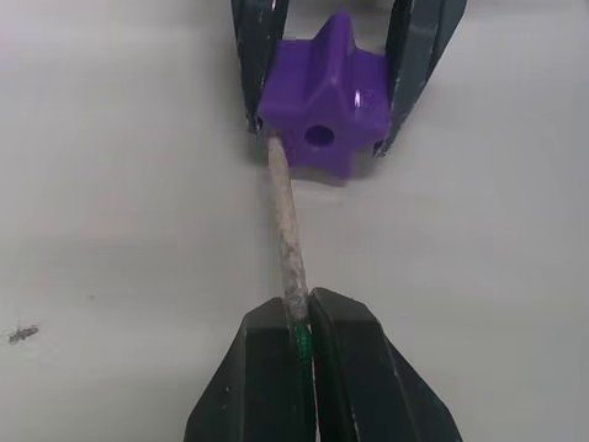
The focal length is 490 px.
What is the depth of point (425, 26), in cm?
11.5
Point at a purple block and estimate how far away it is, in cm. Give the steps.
Location: (325, 104)
Opposite edges: (279, 131), (386, 62)
Apparent span = √((386 − 279)² + (131 − 62)²) = 127 px
True span ≈ 3.1 cm
Distance = focal length × true span / apparent span = 490 × 3.1 / 127 = 12.0 cm
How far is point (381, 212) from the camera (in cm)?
12.5
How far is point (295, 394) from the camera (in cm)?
6.6
